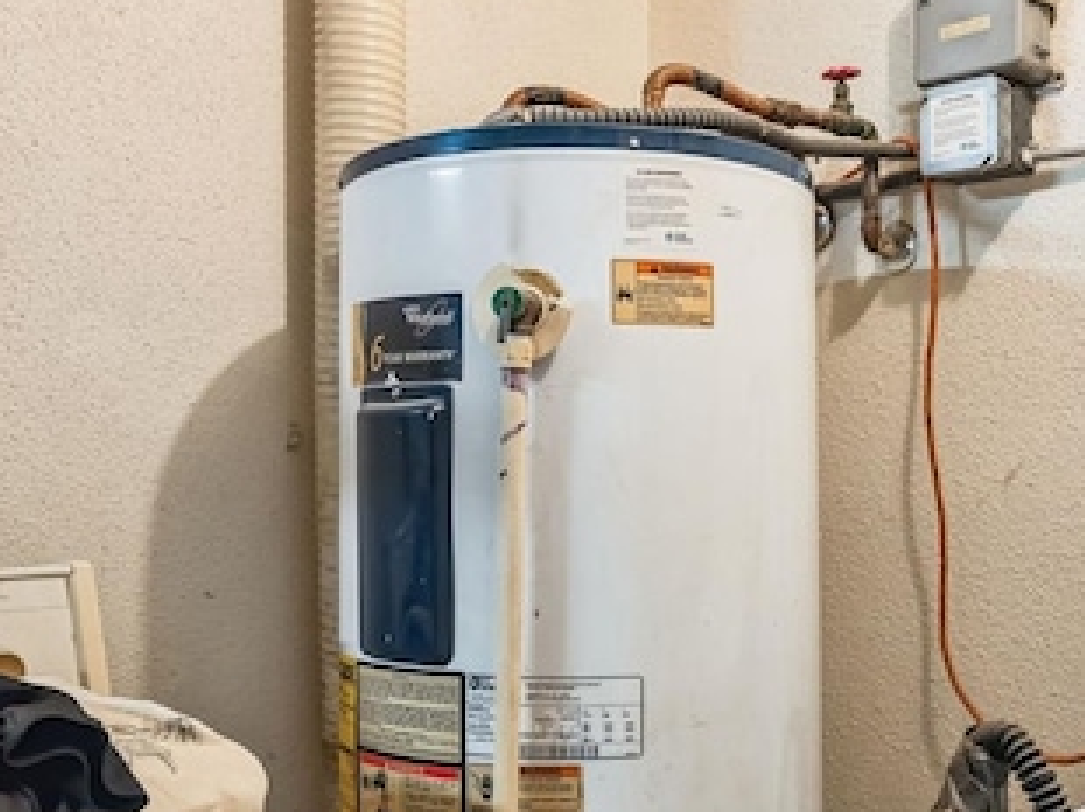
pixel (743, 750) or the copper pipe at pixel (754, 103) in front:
Pixel (743, 750).
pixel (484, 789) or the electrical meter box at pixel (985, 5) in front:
Pixel (484, 789).
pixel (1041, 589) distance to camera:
5.8 feet.
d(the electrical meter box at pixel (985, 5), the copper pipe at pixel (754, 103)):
1.0 feet.
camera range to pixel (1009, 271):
5.9 feet.
